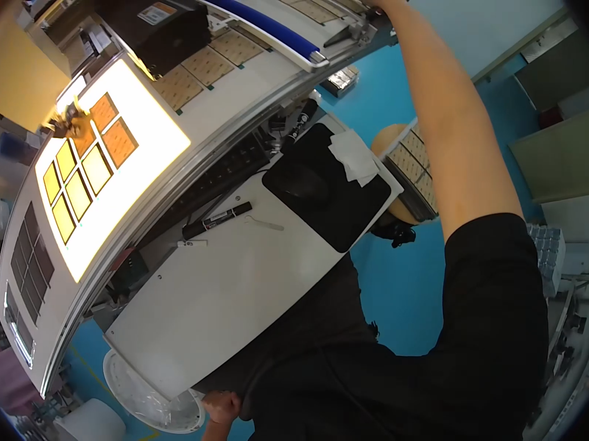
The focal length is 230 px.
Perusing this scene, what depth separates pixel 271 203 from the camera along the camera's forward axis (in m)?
0.42

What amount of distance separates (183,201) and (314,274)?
0.28 metres

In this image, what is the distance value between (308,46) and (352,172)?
0.26 m

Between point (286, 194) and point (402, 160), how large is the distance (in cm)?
27.2

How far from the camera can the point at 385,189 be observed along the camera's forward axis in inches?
17.78

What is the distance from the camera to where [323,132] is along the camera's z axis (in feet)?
1.46

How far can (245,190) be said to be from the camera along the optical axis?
41.7 cm

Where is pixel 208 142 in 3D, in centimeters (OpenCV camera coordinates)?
(-11.1, -10.0, 26.7)

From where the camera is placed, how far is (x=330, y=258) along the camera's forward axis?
0.42 meters

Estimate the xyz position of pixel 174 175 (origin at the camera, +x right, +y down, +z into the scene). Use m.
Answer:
(-0.155, -0.057, 0.258)

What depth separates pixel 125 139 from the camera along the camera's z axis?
0.24 metres

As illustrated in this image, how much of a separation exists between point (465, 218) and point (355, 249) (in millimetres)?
831

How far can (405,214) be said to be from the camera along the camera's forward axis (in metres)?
0.52

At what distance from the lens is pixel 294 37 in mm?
259

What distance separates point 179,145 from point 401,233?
79.0 centimetres

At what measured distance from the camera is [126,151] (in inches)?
9.60

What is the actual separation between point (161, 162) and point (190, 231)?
16.9cm

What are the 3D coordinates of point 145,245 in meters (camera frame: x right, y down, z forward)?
(-0.299, 0.051, 0.381)
